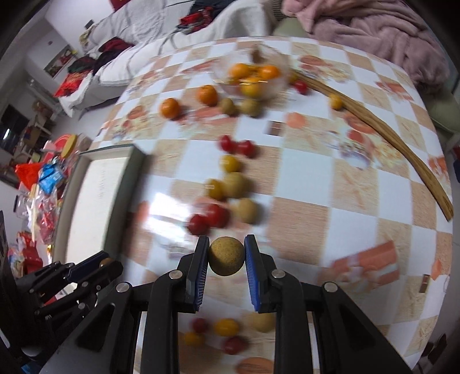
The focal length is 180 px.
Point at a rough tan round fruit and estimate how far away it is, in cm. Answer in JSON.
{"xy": [226, 256], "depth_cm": 10.6}
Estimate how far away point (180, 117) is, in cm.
27.6
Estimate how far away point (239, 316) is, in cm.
15.8
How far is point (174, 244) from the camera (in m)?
0.20
